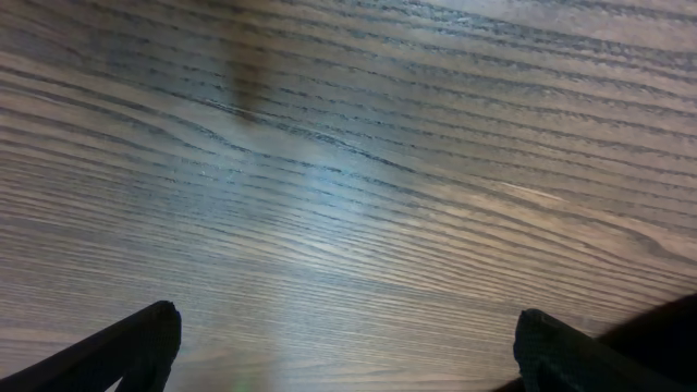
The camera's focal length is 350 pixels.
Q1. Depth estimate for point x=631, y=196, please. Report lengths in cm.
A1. 14.5

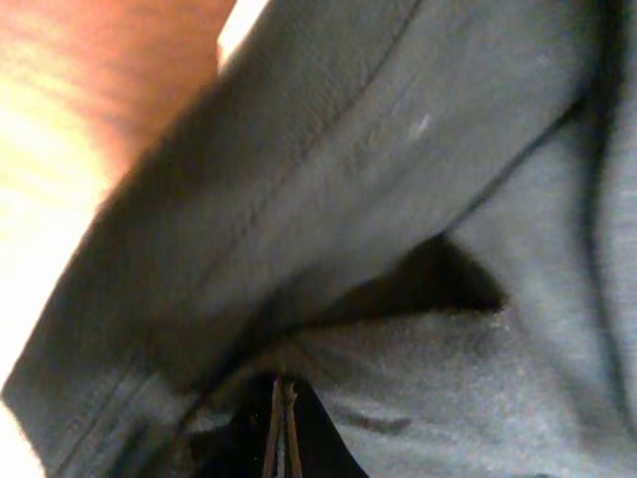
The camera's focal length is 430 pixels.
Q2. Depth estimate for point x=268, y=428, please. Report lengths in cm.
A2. 6.8

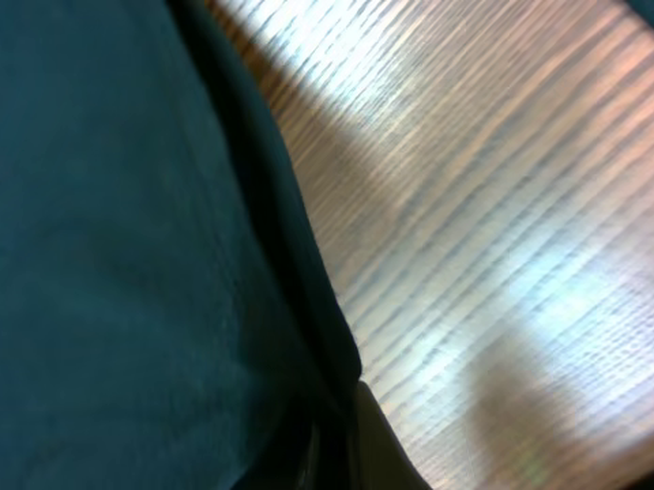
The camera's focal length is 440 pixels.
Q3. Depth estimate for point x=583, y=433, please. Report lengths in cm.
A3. 23.5

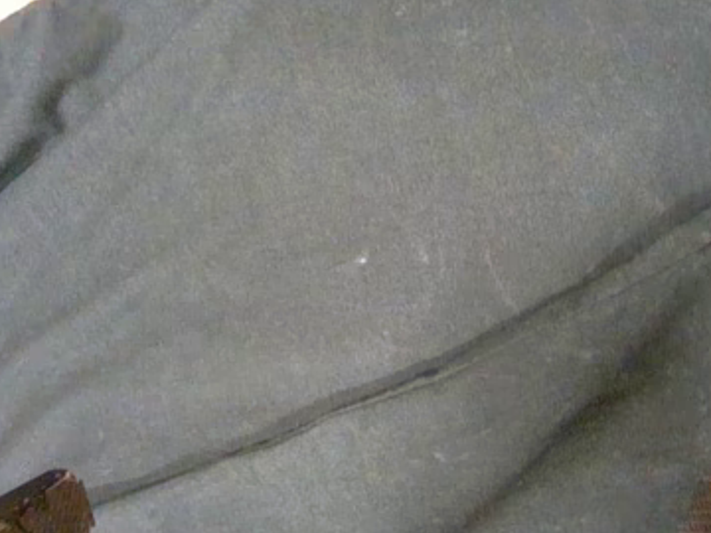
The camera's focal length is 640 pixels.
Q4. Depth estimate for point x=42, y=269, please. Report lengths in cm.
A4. 31.0

